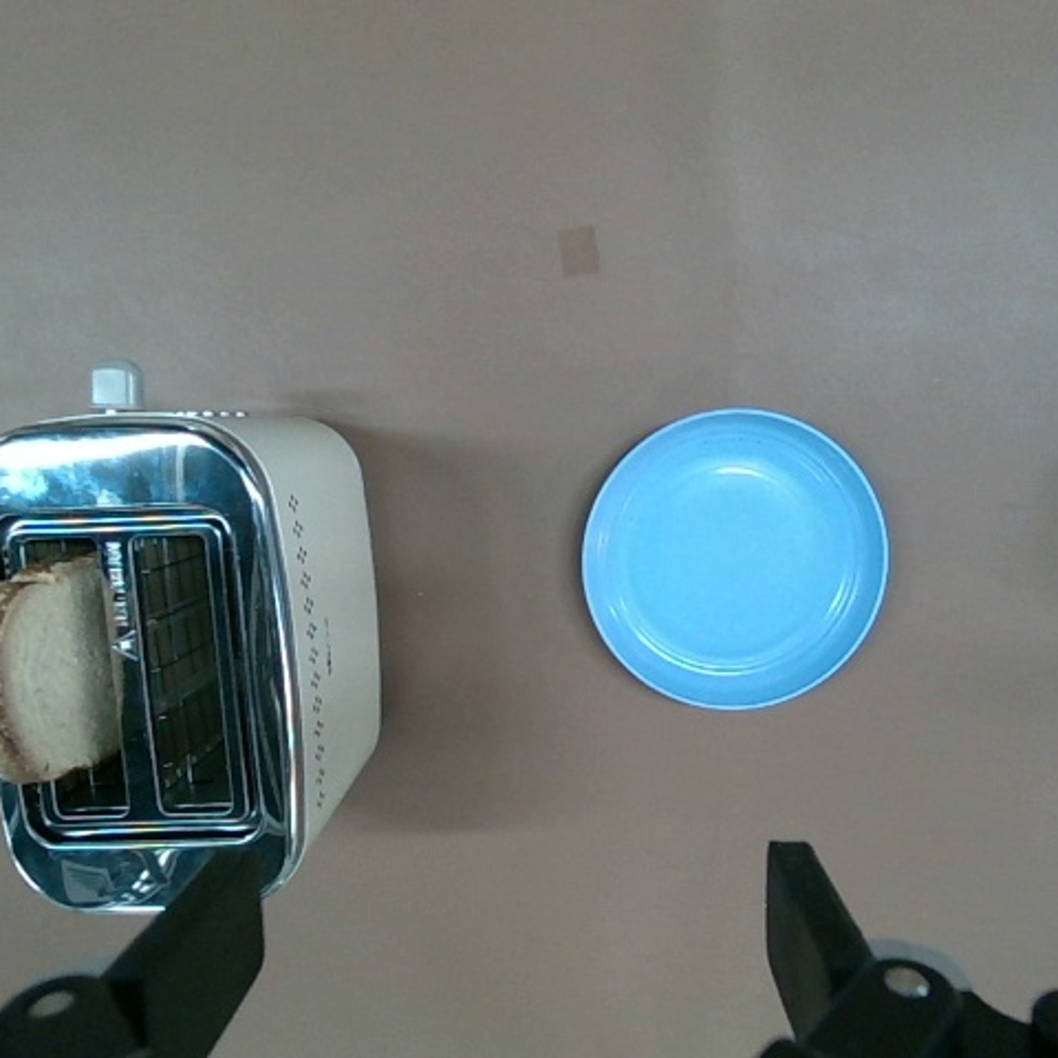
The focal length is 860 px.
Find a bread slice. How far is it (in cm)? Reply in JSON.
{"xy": [40, 666], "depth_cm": 38.3}
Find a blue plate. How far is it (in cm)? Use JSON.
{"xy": [735, 556], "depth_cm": 57.2}
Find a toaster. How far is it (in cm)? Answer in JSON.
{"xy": [221, 519], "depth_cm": 39.7}
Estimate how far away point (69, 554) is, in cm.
40.8
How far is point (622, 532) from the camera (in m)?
0.57
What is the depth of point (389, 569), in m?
0.58
